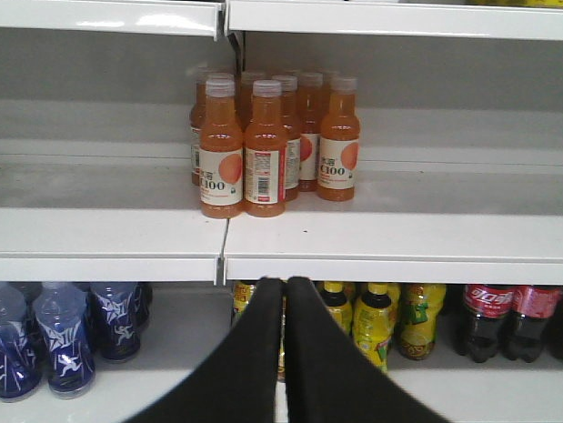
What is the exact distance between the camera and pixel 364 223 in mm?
668

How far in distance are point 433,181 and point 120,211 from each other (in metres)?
0.55

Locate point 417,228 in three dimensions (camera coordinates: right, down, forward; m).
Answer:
(0.199, 0.025, 0.658)

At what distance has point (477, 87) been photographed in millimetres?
827

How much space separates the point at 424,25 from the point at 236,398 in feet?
1.52

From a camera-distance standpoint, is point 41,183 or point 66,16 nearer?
point 66,16

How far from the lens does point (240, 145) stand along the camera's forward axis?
2.075 ft

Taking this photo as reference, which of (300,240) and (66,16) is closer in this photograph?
(66,16)

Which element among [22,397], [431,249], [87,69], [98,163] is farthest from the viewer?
[98,163]

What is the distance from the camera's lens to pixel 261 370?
0.07 m

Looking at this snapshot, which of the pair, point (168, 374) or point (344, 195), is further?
point (168, 374)

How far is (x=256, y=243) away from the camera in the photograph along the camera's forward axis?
0.60 meters

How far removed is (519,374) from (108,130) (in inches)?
33.92

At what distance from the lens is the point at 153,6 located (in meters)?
0.43

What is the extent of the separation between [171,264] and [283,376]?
0.48 metres

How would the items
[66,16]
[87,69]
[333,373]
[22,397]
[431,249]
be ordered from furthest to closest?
1. [87,69]
2. [22,397]
3. [431,249]
4. [66,16]
5. [333,373]

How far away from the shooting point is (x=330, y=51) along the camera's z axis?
0.80 metres

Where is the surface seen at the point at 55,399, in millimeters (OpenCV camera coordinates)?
(-356, 297, 725)

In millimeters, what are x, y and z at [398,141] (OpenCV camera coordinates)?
(226, -136, 867)

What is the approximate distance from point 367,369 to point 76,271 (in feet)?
1.82

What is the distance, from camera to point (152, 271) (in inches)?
22.37

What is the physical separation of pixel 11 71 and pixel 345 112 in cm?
58.8

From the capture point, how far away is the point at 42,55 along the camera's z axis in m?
0.78
